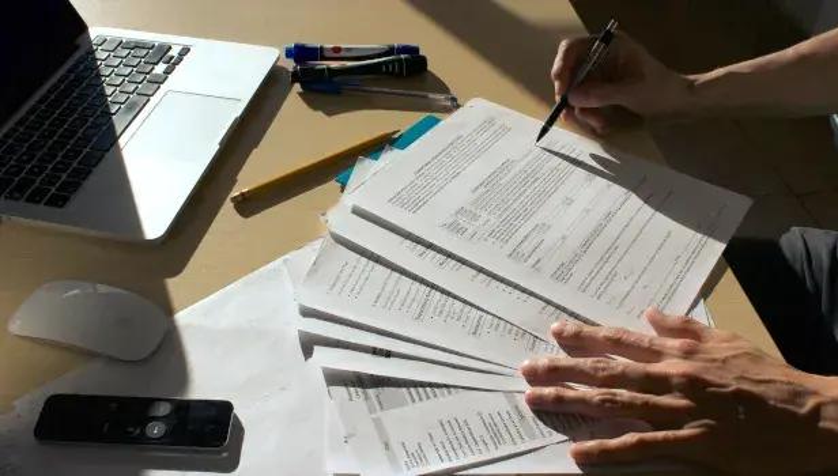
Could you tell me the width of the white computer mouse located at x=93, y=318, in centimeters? Just about 4.7 centimeters.
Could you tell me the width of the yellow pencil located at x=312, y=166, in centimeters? Just about 0.7 centimeters.
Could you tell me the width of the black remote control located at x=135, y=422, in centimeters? Just about 3.2 centimeters.
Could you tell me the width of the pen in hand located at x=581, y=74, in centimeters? Just about 0.8 centimeters.
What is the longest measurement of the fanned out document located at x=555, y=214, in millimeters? Roughly 274 millimeters.
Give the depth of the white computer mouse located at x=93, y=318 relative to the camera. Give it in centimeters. That's 93.3 centimeters.
